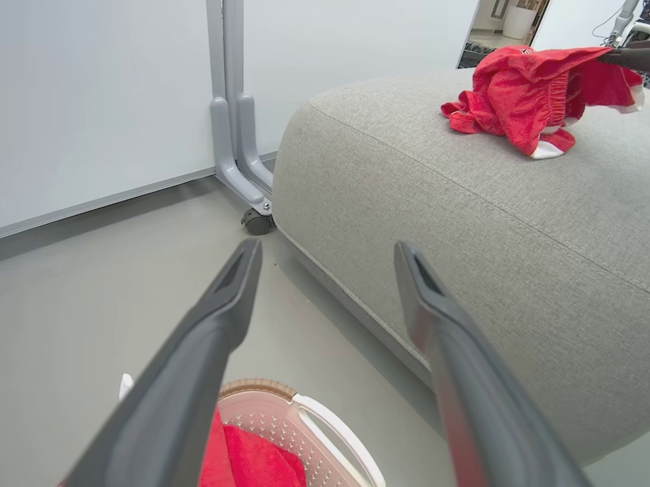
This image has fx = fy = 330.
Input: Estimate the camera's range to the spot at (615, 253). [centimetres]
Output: Roughly 27.6 centimetres
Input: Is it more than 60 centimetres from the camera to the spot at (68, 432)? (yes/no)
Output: No
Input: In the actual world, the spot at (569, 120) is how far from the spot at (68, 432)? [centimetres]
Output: Roughly 70.9 centimetres
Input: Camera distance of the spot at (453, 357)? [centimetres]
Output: Roughly 7.2 centimetres
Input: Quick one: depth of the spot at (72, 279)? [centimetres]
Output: Roughly 56.4 centimetres
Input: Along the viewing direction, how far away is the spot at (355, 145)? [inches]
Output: Roughly 16.0 inches
